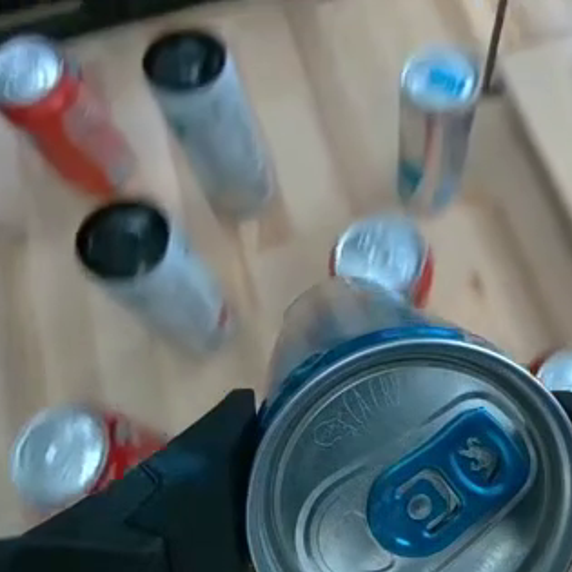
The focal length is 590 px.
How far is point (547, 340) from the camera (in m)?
0.459
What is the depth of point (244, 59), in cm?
56.6
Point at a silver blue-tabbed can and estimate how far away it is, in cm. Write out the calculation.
Pixel: (440, 71)
Edge pixels: (401, 127), (470, 131)
Size in the image = √((470 - 401)² + (131 - 127)²) = 69 px
Actual size ≈ 4.8 cm
Depth = focal length × actual size / size in the image = 590 × 4.8 / 69 = 41.0 cm
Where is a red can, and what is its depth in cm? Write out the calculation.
Pixel: (40, 93)
Edge pixels: (34, 141), (89, 89)
Size in the image = √((89 - 34)² + (141 - 89)²) = 76 px
Actual size ≈ 5.6 cm
Depth = focal length × actual size / size in the image = 590 × 5.6 / 76 = 43.5 cm
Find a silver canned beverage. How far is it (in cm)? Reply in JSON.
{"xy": [416, 505], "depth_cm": 9.0}
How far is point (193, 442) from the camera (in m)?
0.081
